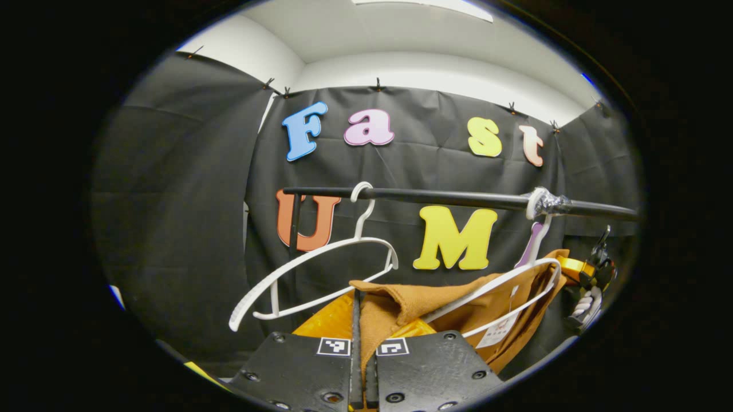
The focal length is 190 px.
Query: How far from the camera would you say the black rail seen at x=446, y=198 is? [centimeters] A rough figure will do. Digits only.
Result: 18
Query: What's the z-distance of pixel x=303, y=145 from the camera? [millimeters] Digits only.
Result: 724
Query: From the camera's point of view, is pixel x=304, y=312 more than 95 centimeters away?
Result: No
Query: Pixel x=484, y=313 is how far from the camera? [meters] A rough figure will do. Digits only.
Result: 0.13
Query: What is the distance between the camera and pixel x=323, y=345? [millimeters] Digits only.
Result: 57
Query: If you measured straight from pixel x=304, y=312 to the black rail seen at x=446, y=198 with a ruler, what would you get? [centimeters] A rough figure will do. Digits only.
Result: 81
